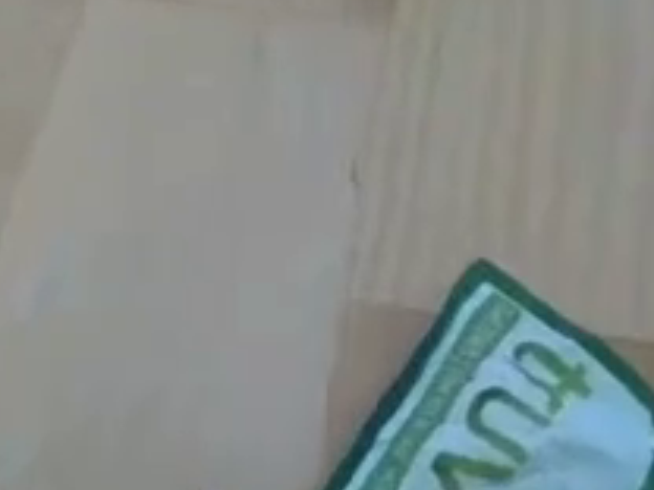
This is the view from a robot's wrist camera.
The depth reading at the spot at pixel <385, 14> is 11 cm.
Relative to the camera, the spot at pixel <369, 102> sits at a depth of 11 cm.
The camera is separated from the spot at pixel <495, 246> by 10 cm.
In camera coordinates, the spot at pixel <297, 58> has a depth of 11 cm.
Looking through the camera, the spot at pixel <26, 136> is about 10 cm away.
